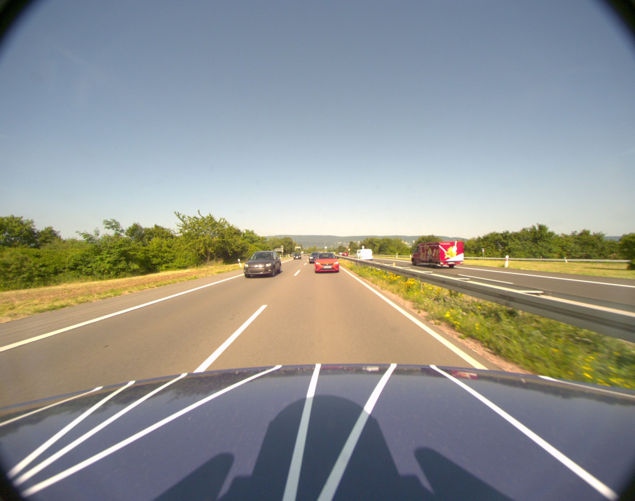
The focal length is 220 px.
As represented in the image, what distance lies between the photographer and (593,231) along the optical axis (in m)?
48.5

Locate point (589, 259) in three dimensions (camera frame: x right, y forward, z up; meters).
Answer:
(54.53, 44.93, -1.26)

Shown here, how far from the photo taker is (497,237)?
56.5 m

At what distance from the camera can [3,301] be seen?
37.3 ft

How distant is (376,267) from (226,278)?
10.00 metres

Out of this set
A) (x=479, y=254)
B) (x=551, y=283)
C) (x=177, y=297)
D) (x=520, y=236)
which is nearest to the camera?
(x=177, y=297)

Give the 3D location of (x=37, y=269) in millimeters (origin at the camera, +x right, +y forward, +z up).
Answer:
(-25113, 19915, -1489)

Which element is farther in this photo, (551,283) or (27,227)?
(27,227)

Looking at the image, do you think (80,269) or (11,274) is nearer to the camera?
(11,274)

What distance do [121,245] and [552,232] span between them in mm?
79334

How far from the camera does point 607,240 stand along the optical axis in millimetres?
46809

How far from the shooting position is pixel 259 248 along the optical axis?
162ft

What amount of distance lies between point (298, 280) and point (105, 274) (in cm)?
2529

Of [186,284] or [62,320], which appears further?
[186,284]

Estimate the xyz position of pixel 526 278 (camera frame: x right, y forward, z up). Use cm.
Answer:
(1183, 1268, -147)

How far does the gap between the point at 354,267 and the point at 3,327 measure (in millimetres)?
16088

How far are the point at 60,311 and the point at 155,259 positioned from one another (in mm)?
29731

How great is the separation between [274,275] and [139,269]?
24118 mm

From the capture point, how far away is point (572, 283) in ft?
35.4

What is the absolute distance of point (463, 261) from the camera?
16398 millimetres

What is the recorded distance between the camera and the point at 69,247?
28.1 meters

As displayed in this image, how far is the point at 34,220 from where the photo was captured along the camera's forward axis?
35172mm

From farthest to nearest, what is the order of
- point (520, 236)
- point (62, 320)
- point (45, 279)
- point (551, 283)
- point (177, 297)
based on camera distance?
point (520, 236)
point (45, 279)
point (551, 283)
point (177, 297)
point (62, 320)
